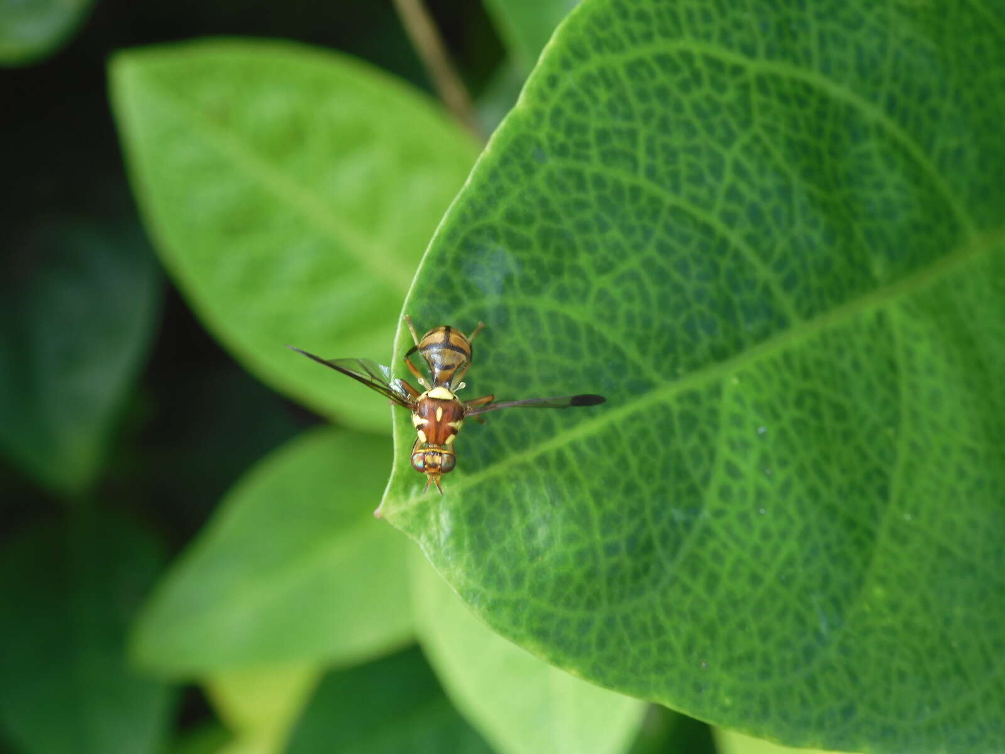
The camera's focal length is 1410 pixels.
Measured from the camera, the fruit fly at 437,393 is 6.6 centimeters away.
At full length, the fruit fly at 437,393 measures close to 1.4 centimeters.
